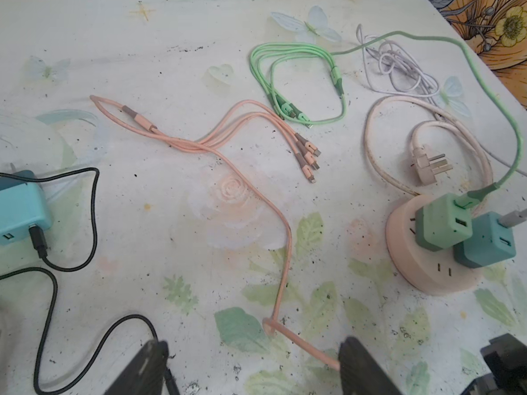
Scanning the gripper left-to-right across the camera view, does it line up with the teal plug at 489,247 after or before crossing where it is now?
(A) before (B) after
(B)
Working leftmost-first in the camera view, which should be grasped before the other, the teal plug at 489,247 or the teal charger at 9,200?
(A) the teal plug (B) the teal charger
(B)
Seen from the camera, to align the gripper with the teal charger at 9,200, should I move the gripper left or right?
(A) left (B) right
(A)
